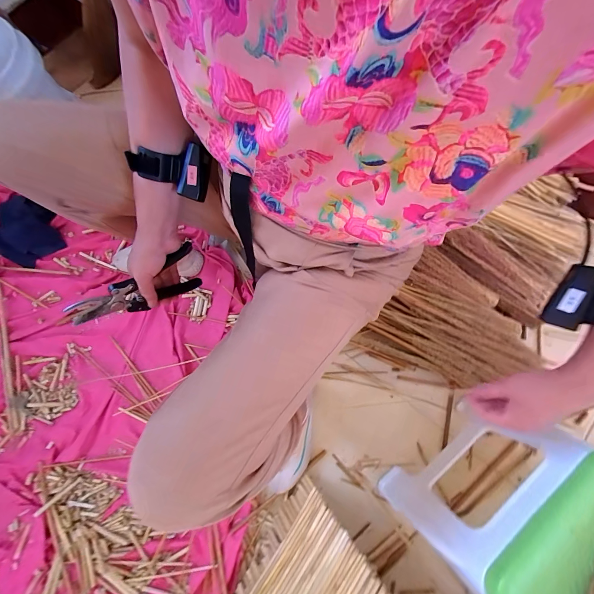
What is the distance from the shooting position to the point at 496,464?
25.23 inches

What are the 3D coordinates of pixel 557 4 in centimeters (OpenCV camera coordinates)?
(10.2, -11.5, 11.2)

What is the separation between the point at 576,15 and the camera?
0.366ft

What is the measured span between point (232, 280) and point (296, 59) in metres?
0.602

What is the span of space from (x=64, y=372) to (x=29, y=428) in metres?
0.141

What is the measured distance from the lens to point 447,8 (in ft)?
0.424

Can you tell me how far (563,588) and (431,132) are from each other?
0.492 metres

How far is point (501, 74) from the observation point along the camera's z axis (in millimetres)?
136

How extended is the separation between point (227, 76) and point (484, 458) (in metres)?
0.838

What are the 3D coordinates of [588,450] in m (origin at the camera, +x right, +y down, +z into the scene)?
(0.376, 0.198, 0.370)

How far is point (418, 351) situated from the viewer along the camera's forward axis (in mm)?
674

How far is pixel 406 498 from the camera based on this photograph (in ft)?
1.799

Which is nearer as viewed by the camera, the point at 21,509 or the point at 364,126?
the point at 364,126

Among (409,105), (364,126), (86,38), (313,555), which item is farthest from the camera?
(86,38)

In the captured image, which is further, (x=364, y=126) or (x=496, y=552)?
(x=496, y=552)

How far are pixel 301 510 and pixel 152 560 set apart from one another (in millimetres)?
343

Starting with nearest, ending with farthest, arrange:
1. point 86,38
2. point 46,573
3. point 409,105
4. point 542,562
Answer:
1. point 409,105
2. point 542,562
3. point 46,573
4. point 86,38

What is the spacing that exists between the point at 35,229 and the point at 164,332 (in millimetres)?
424

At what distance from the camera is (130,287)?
431mm

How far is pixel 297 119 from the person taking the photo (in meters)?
0.197

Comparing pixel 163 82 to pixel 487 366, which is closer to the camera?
pixel 163 82

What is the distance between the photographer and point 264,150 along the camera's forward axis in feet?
0.744

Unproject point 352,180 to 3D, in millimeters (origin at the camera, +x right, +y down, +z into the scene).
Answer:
(43, -89, 221)
